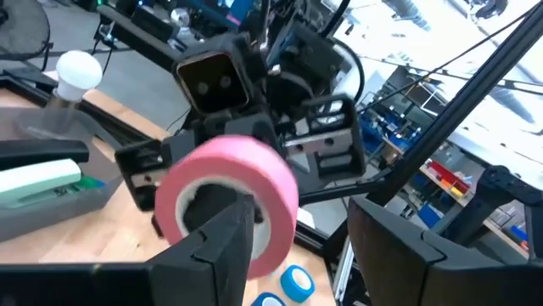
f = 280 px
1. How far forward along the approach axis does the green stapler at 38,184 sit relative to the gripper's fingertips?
182 millimeters.
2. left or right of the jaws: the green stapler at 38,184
Left.
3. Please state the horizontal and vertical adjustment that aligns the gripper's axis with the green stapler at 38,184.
278 millimeters to the left and 80 millimeters down.
